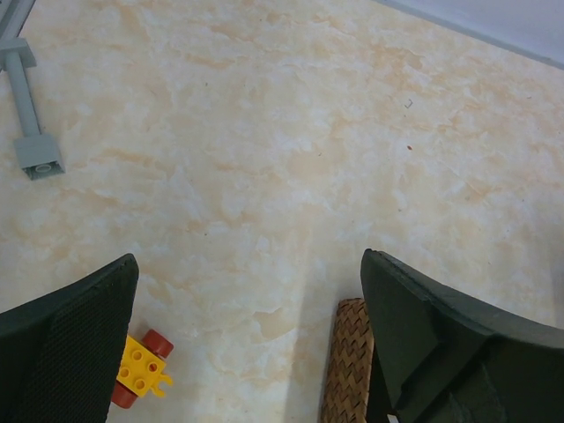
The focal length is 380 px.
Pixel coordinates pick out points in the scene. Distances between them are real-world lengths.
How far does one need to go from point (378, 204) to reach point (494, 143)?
8.32 inches

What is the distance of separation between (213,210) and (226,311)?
10.3 centimetres

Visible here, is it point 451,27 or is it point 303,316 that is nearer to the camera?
point 303,316

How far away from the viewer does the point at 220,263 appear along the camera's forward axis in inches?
14.89

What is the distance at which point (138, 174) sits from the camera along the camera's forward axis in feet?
1.244

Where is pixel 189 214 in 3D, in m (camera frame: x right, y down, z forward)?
(-0.094, 0.003, 0.383)

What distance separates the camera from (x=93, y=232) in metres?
0.350

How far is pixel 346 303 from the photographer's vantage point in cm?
38.4

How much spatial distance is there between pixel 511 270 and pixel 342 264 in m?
0.224

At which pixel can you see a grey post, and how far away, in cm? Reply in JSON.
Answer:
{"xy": [32, 132], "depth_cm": 33.7}

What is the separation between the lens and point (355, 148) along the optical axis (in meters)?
0.465

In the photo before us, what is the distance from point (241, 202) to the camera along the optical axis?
40.3 centimetres

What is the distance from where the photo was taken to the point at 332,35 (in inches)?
19.95

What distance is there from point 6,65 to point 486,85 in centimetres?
60.1

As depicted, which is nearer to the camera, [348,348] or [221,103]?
[348,348]

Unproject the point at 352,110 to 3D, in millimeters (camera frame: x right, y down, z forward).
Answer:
(87, -125, 480)

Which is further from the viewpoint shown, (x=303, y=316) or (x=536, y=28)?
(x=536, y=28)

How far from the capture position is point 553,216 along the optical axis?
526mm
